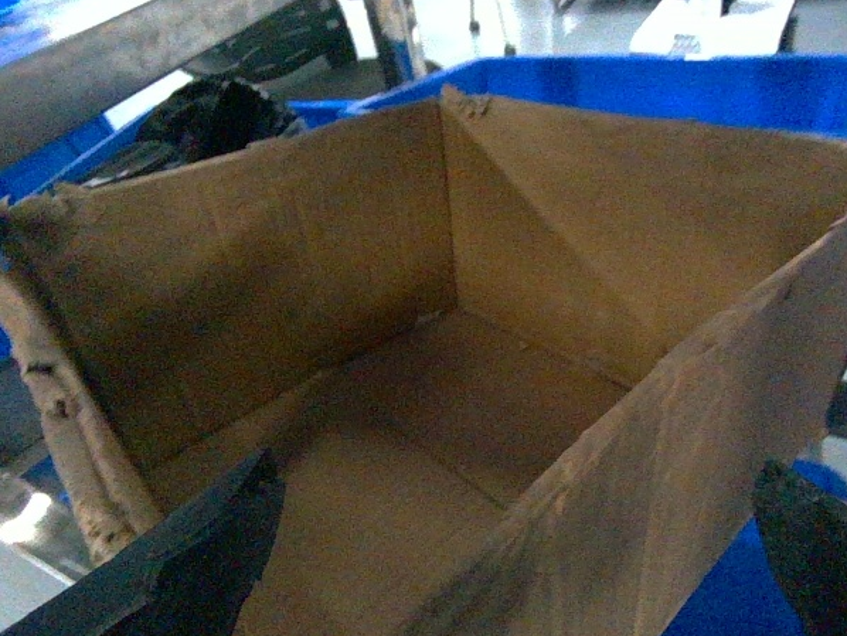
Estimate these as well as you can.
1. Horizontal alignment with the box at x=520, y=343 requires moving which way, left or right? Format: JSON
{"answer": "right"}
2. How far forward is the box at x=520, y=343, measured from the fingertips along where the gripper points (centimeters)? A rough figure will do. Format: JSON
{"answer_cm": 34}
